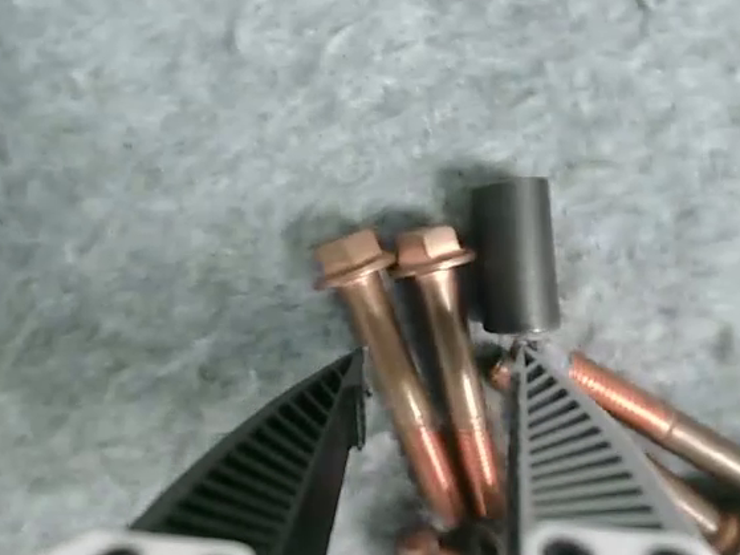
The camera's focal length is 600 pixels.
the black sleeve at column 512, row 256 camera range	13 cm.
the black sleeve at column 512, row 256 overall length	3 cm.
